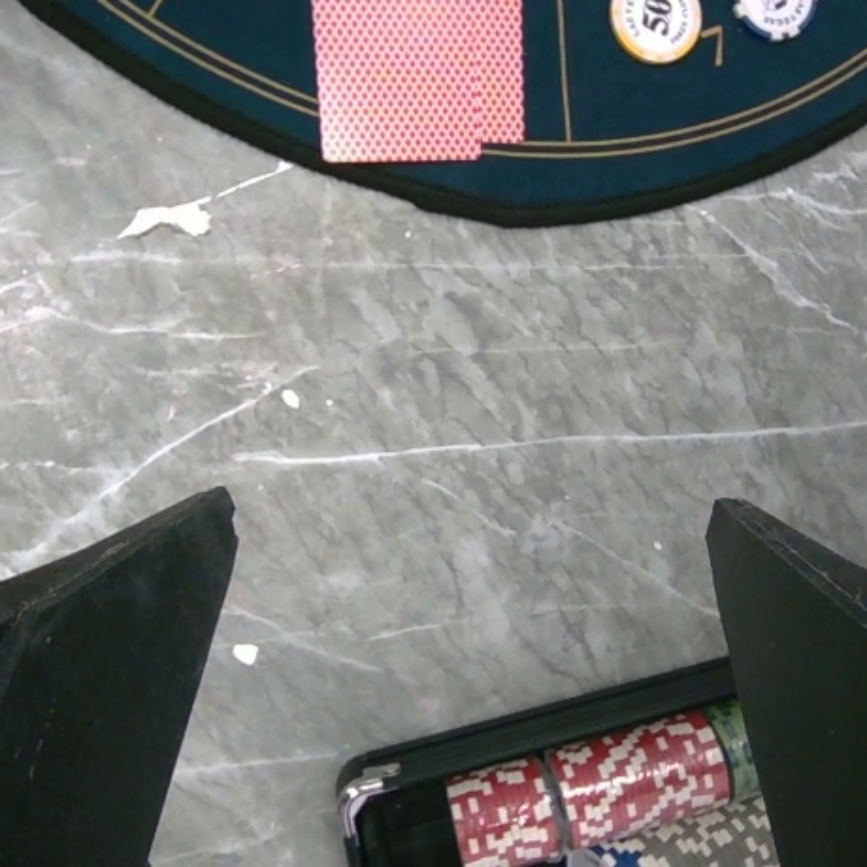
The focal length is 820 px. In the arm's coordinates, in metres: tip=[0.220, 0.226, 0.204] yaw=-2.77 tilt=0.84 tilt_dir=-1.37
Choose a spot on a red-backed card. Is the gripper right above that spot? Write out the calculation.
Red-backed card: at (392, 10)
Spot straight below the gripper: (402, 434)
Offset right in the picture ≈ -0.004 m
Offset up in the picture ≈ 0.169 m
Picture right, in the arm's axes = (cos(yaw), sin(yaw)) = (cos(-2.77), sin(-2.77)) = (-0.932, -0.363)
Picture up, in the arm's axes = (-sin(yaw), cos(yaw)) = (0.363, -0.932)
Move = offset right × picture right + offset up × picture up = -0.004 × (-0.932, -0.363) + 0.169 × (0.363, -0.932) = (0.065, -0.156) m
New position = tip + move = (0.220, 0.226) + (0.065, -0.156) = (0.285, 0.070) m
Length of the move = √(0.065² + (-0.156)²) = 0.169 m
Lined up (within 0.02 m)? 0.169 ≥ 0.02, so no
